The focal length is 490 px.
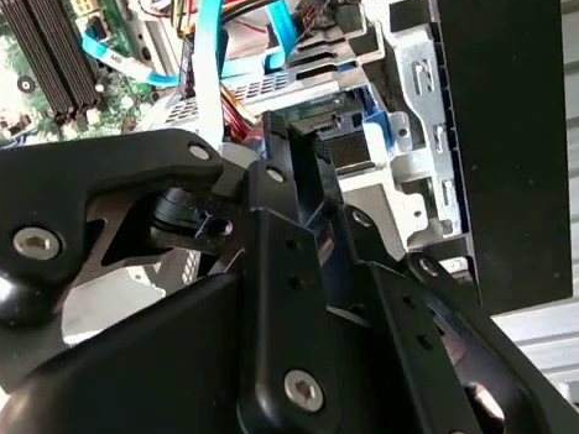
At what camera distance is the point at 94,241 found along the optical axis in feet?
0.30

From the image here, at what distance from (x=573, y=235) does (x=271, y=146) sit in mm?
344

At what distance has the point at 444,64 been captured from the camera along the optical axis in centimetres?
15.7

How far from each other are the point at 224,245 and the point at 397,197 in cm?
12.8

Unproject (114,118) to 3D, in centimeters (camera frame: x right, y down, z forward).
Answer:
(-12.1, -6.8, 32.6)

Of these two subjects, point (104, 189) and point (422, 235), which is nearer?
point (104, 189)

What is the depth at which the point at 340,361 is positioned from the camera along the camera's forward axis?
85 millimetres

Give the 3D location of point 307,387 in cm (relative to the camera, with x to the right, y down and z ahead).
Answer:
(0.2, 2.3, 6.9)

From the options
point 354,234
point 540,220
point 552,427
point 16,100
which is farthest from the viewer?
point 16,100

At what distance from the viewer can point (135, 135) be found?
0.340 ft

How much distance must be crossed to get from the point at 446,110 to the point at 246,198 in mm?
91

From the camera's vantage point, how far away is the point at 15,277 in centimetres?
6.4

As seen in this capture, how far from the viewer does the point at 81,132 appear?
0.33 meters

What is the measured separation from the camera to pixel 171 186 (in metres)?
0.10

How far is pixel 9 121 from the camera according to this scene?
12.93 inches

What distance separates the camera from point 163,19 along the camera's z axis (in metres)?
0.30

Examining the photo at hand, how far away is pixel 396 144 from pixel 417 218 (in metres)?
0.03

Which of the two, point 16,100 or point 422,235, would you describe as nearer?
point 422,235

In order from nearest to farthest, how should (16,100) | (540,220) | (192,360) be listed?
(192,360), (540,220), (16,100)

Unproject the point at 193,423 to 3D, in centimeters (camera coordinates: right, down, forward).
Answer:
(-1.2, 2.6, 6.2)

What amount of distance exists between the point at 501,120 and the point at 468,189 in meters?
0.03

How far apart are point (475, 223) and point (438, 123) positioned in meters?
0.04

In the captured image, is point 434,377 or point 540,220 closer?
point 434,377
